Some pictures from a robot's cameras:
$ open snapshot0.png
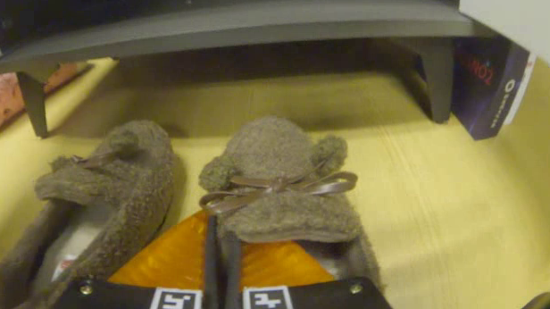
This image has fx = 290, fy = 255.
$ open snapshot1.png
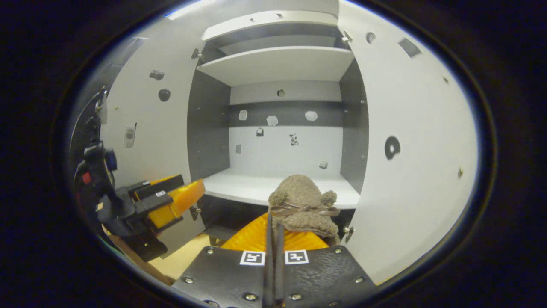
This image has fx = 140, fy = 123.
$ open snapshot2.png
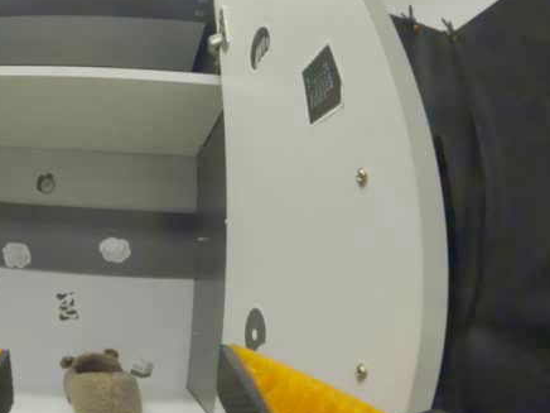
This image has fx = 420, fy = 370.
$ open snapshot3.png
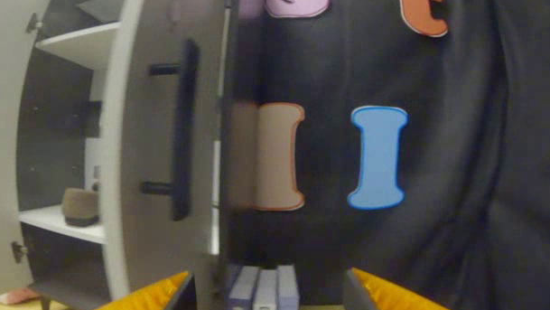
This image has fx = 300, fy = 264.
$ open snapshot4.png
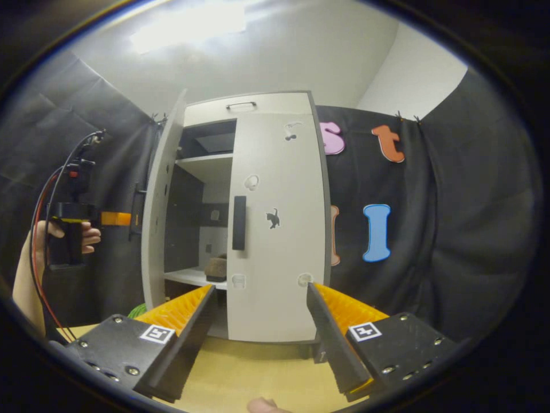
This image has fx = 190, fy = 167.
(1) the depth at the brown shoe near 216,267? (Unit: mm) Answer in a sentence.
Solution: The depth of the brown shoe near 216,267 is 521 mm.
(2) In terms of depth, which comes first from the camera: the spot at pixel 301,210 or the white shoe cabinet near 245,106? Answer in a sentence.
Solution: The spot at pixel 301,210 and the white shoe cabinet near 245,106 differ in depth, and the closer of them is the spot at pixel 301,210.
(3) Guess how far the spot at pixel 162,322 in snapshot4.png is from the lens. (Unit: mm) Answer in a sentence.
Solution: Looking through the camera, the spot at pixel 162,322 in snapshot4.png is about 71 mm away.
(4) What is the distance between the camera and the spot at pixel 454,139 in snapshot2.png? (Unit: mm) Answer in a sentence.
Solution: Measured from the camera, the spot at pixel 454,139 in snapshot2.png is 1004 mm away.
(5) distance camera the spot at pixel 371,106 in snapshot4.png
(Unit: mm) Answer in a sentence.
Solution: Looking through the camera, the spot at pixel 371,106 in snapshot4.png is about 1678 mm away.
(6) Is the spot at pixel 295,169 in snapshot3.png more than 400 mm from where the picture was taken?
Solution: Yes.
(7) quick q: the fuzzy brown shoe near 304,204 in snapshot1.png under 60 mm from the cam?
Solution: No.
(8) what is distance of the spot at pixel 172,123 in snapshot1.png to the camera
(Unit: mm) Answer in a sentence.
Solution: The depth of the spot at pixel 172,123 in snapshot1.png is 282 mm.
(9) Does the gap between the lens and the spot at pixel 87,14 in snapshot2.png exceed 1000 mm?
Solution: No.
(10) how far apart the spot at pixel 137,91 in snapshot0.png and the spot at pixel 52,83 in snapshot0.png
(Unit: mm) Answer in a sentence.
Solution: The actual distance between the spot at pixel 137,91 in snapshot0.png and the spot at pixel 52,83 in snapshot0.png is close to 168 mm.
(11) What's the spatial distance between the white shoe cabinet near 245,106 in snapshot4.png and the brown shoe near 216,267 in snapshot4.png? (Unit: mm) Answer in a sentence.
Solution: The straight-line distance between the white shoe cabinet near 245,106 in snapshot4.png and the brown shoe near 216,267 in snapshot4.png is 669 mm.
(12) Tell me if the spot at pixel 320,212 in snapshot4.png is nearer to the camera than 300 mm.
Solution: No.
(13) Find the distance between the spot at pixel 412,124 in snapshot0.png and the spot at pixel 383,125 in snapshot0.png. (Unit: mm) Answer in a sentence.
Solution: The spot at pixel 383,125 in snapshot0.png lies at a distance from the spot at pixel 412,124 in snapshot0.png of about 34 mm.
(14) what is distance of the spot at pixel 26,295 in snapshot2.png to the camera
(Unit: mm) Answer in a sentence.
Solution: The photo places the spot at pixel 26,295 in snapshot2.png at a depth of 538 mm.
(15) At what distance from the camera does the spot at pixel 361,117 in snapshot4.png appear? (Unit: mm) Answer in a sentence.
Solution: The spot at pixel 361,117 in snapshot4.png lies at roughly 912 mm from the camera.
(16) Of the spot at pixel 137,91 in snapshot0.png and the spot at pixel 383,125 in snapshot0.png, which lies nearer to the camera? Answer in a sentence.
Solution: From the camera's viewpoint, the closer of the spot at pixel 137,91 in snapshot0.png and the spot at pixel 383,125 in snapshot0.png is the spot at pixel 383,125 in snapshot0.png.
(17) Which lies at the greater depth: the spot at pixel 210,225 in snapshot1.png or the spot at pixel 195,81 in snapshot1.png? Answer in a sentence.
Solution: Between the spot at pixel 210,225 in snapshot1.png and the spot at pixel 195,81 in snapshot1.png, the one lying at greater depth is the spot at pixel 210,225 in snapshot1.png.
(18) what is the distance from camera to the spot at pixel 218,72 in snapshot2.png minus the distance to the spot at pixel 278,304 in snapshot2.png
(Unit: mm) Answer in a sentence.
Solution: The depth offset of the spot at pixel 218,72 in snapshot2.png relative to the spot at pixel 278,304 in snapshot2.png is 194 mm.
